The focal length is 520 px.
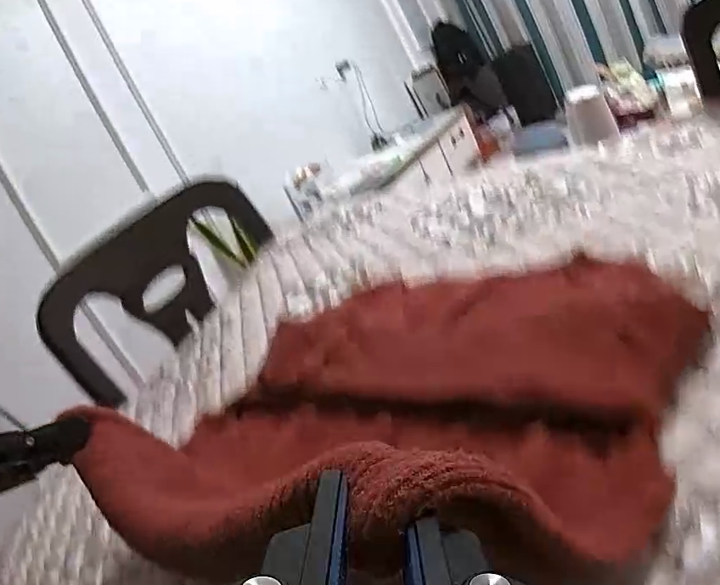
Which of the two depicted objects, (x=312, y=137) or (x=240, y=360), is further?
(x=312, y=137)

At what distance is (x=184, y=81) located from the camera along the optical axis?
194.7 centimetres

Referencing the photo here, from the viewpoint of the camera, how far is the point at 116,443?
27.1 cm

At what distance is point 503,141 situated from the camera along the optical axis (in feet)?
11.151

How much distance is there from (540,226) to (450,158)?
2489 mm

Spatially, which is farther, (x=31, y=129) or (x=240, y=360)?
(x=31, y=129)

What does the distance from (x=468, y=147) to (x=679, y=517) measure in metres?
3.131

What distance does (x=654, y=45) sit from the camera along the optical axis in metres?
3.099

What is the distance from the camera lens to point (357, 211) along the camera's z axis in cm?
83.0

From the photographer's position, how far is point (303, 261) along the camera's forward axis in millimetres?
738

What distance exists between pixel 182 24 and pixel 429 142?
1400mm

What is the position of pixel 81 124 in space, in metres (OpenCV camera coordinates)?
(-0.964, -0.611, 1.576)

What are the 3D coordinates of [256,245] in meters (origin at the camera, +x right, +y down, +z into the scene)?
(-0.165, -0.077, 0.830)

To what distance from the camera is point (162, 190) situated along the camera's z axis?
182.5cm

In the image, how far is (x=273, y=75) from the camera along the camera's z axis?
2369 millimetres

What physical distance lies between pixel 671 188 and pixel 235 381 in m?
0.470
